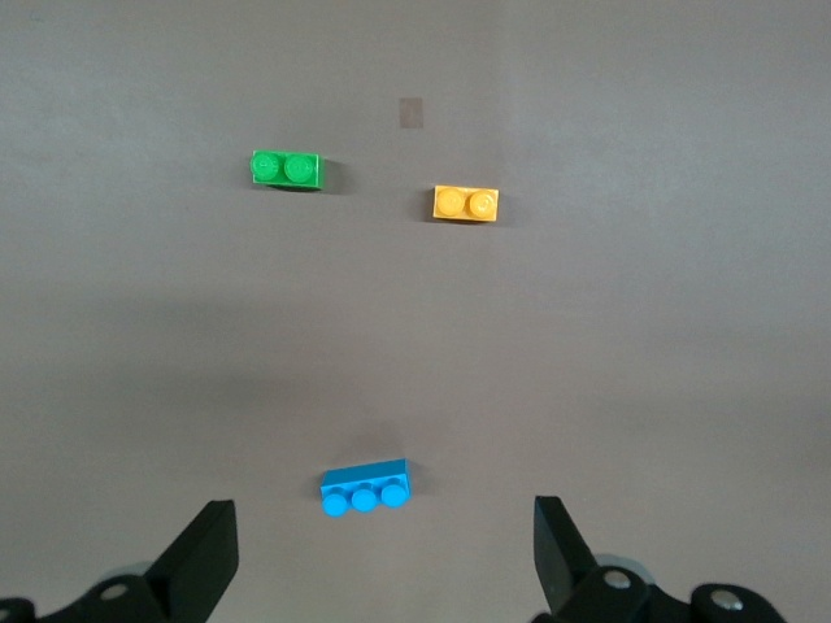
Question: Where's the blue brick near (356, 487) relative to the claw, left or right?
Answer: Left, no doubt.

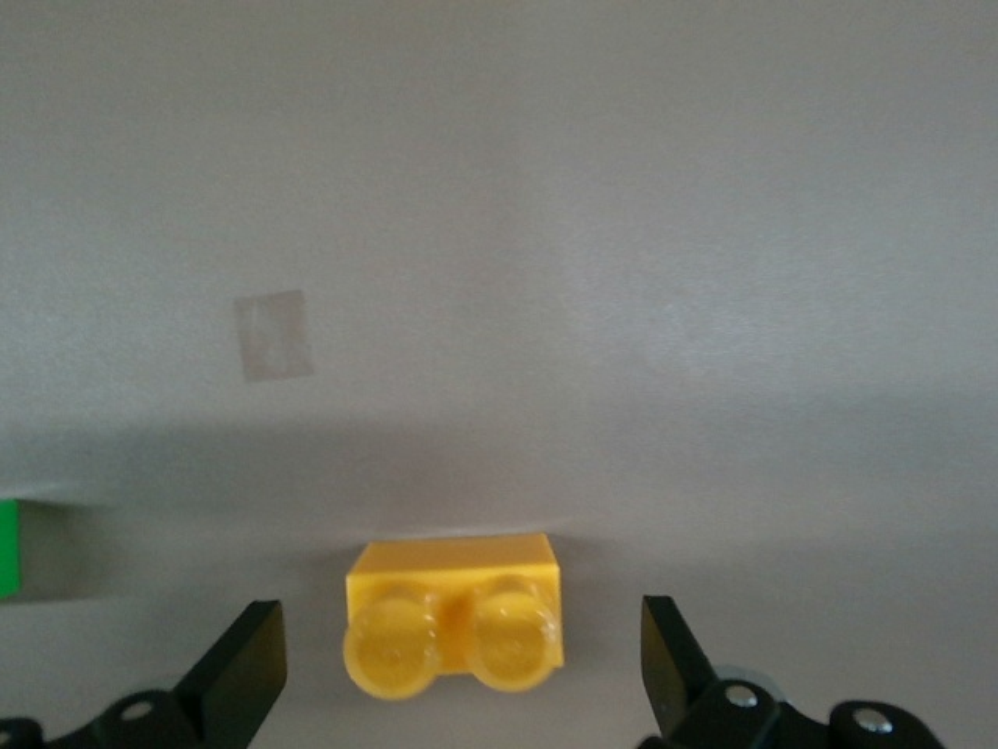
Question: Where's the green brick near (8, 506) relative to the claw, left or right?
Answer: Left, no doubt.

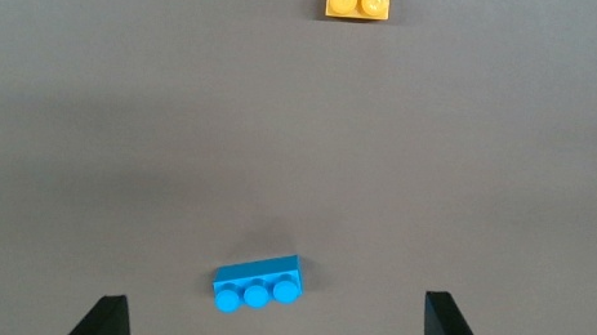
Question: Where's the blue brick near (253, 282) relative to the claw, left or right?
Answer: Left, no doubt.

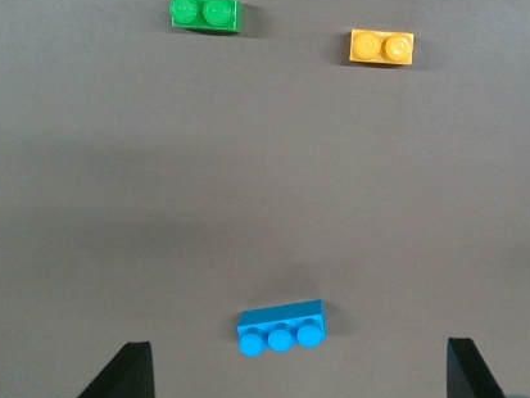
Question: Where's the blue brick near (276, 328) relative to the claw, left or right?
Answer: Left, no doubt.

